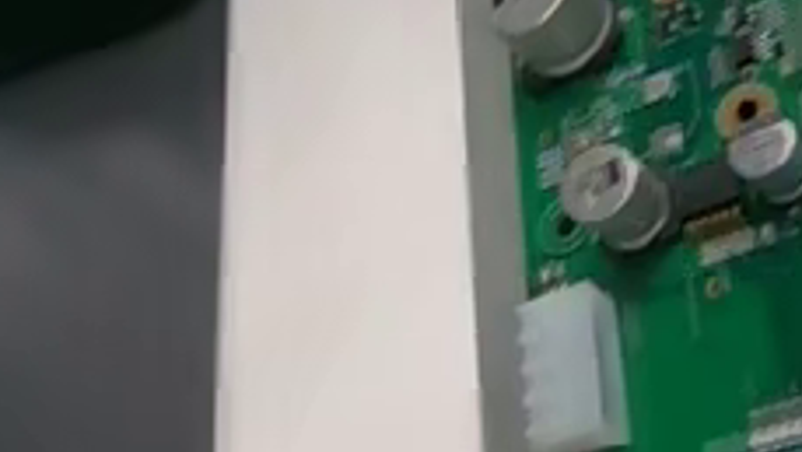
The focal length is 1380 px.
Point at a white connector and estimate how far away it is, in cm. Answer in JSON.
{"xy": [572, 359], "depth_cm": 19.8}
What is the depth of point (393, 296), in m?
0.447
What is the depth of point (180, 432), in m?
1.551
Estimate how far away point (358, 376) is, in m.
0.441
